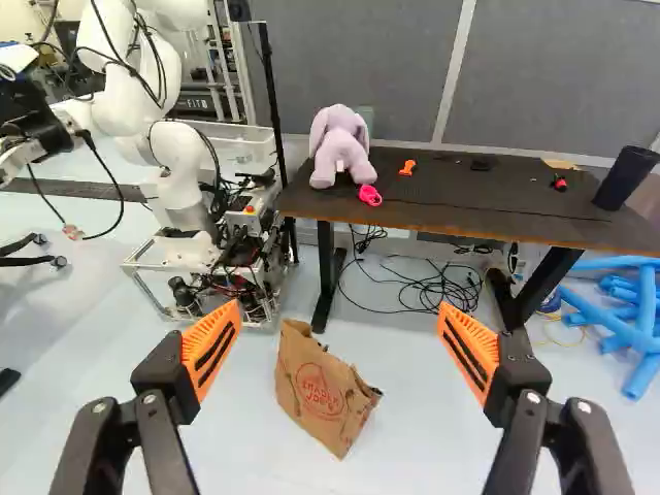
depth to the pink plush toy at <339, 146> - 73 centimeters
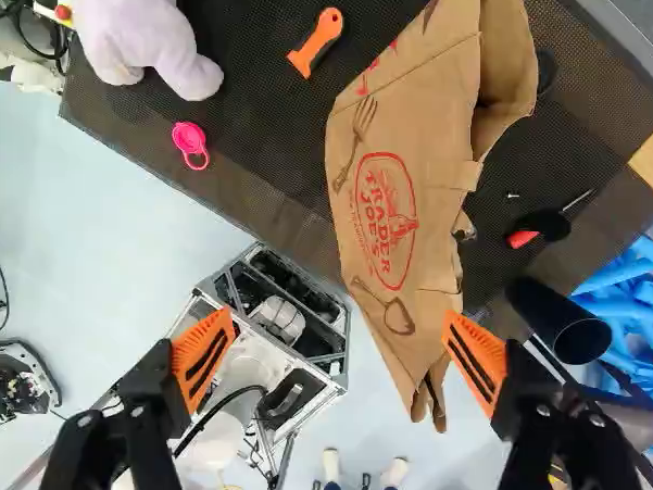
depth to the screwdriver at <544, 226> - 45 centimeters
